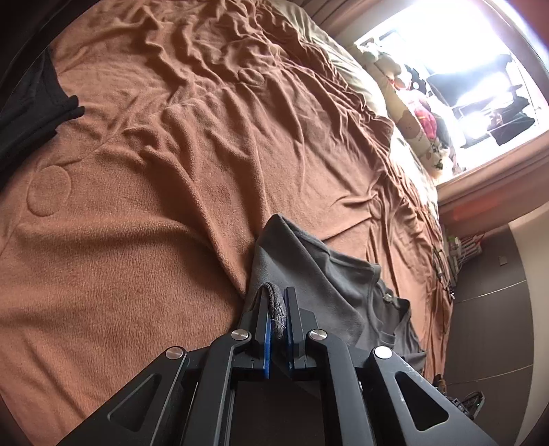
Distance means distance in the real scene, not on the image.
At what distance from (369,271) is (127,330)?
1.043ft

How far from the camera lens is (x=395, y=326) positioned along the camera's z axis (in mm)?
353

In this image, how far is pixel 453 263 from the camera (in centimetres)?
121.7

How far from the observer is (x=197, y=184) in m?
0.198

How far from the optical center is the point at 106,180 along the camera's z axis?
0.452ft

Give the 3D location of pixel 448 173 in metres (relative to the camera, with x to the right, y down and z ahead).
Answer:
(1.334, -0.494, 1.157)

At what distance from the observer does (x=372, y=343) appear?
273mm

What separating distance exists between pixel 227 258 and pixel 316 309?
123 mm

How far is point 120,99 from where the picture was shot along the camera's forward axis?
0.157 m

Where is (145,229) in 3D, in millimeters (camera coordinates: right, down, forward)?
(-103, -7, 146)

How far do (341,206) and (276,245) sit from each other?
0.202 metres

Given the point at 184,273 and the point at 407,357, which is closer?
the point at 184,273

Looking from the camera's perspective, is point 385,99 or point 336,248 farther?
point 385,99

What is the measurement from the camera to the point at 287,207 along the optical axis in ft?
0.890

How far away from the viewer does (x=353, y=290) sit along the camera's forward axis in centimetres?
28.8

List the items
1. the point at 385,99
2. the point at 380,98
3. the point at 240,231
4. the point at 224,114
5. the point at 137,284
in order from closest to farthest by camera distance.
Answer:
the point at 137,284
the point at 240,231
the point at 224,114
the point at 380,98
the point at 385,99

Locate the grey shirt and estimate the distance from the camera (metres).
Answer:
(309,268), 0.231 metres

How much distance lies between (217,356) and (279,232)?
0.521 ft
